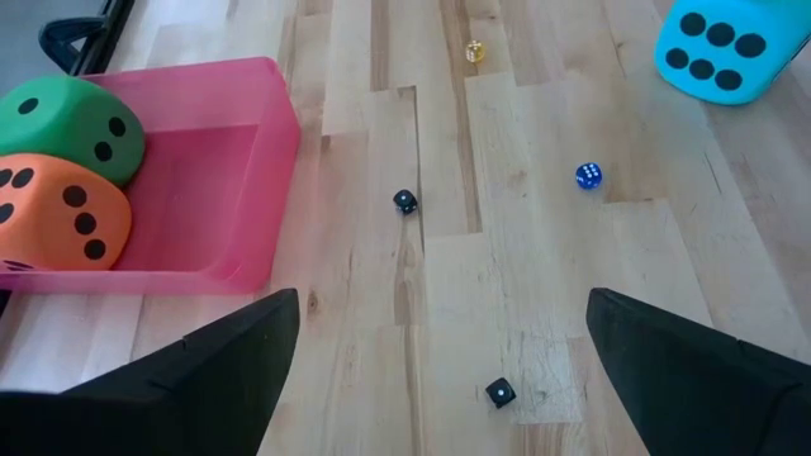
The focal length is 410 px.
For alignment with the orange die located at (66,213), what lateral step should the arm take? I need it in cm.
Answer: left 26.2 cm
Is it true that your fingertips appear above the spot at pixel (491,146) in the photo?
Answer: no
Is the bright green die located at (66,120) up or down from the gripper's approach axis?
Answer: up
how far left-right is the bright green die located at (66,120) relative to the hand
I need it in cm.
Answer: left 28.1 cm
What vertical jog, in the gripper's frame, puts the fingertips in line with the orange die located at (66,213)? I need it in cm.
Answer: down 3.3 cm
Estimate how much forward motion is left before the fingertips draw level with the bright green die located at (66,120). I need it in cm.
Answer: 23.3 cm
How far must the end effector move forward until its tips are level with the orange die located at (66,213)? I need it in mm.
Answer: 187 mm
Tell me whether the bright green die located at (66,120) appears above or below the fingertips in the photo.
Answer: above
